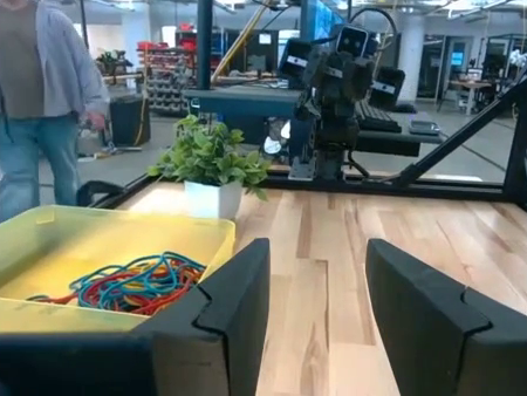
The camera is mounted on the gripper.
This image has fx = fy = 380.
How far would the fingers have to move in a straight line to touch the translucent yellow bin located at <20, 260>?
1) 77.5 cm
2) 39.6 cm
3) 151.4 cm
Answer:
2
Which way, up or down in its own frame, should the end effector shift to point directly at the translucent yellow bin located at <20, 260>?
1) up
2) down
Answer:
2
